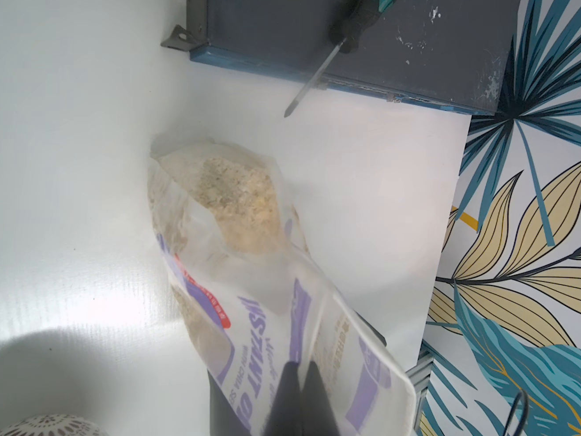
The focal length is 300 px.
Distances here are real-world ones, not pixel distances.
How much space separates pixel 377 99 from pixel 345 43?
0.135 m

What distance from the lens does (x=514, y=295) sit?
49.4cm

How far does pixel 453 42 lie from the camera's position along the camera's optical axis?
13.36 inches

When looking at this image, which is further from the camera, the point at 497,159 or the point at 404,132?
the point at 497,159

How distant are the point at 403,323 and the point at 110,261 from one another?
471mm

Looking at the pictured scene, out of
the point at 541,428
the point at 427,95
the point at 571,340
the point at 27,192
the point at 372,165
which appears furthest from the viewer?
the point at 541,428

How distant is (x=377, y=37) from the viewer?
0.898 ft

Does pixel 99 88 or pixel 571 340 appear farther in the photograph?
pixel 571 340

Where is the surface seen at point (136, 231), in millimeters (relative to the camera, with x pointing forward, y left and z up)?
(244, 125, -10)

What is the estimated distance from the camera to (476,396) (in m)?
0.564

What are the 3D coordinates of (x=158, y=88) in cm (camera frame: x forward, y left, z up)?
(22.5, 10.1, 9.3)

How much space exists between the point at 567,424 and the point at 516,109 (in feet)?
1.519

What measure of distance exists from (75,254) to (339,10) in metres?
0.276

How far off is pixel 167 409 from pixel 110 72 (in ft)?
0.947

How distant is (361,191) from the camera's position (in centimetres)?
38.2

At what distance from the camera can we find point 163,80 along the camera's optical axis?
22.6cm

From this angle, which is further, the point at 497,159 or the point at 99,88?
the point at 497,159

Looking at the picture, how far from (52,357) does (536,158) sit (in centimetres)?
63.8

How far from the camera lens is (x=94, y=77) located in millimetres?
203

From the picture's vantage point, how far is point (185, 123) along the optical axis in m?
0.243

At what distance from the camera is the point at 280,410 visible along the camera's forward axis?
75 millimetres

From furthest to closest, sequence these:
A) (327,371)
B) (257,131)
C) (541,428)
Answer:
(541,428) > (257,131) > (327,371)

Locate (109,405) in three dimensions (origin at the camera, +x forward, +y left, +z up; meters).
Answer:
(0.270, 0.158, -0.153)
